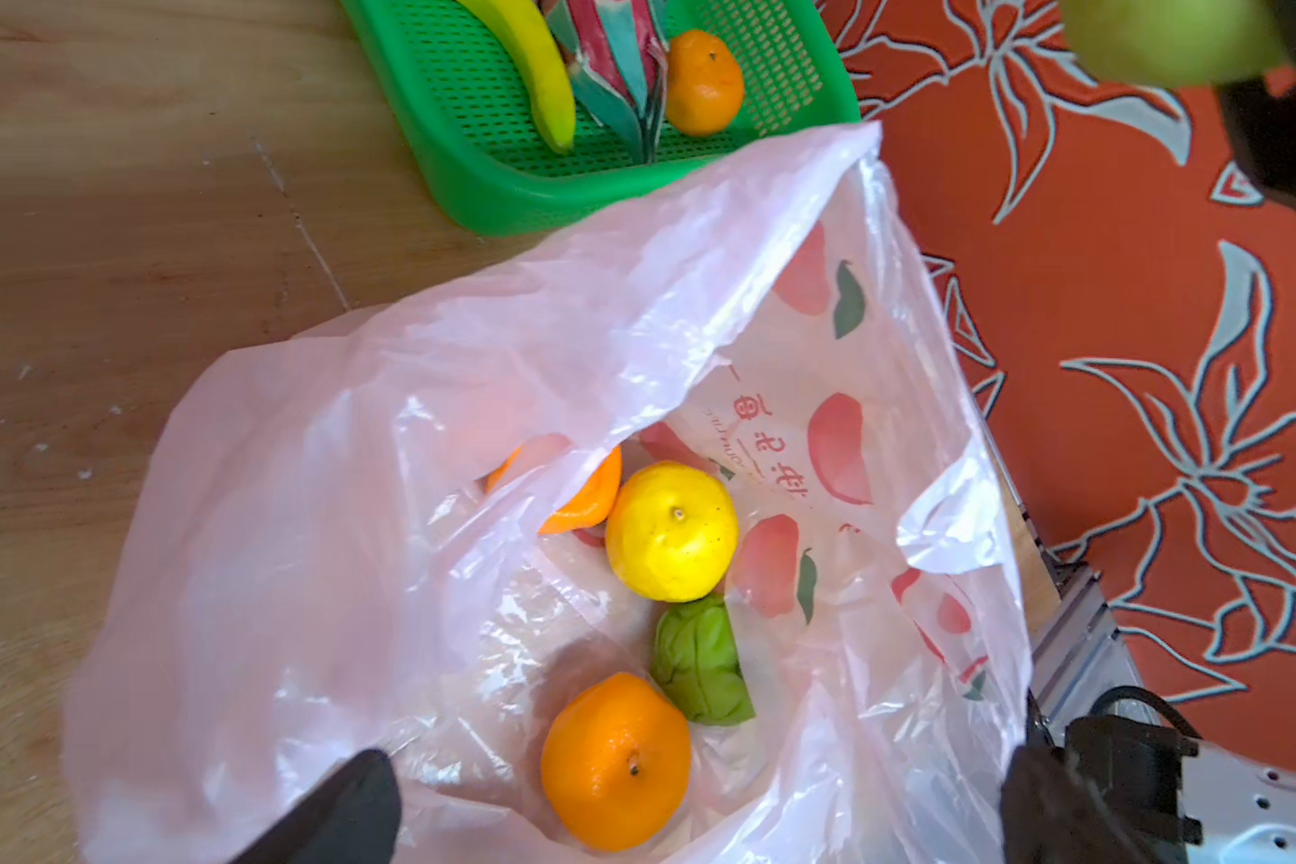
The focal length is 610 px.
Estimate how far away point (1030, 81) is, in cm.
61.6
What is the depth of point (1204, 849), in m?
0.37
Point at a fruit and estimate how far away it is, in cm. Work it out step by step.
Position in the image: (618, 749)
Edge pixels: (560, 713), (673, 815)
Size in the image = sqrt((673 - 560)**2 + (815 - 713)**2) = 152 px
Actual size ~ 7.3 cm
Depth = focal length * actual size / size in the image = 610 * 7.3 / 152 = 29.3 cm
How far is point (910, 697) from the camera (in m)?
0.27
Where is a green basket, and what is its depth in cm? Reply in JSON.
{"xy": [502, 184], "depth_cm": 30.4}
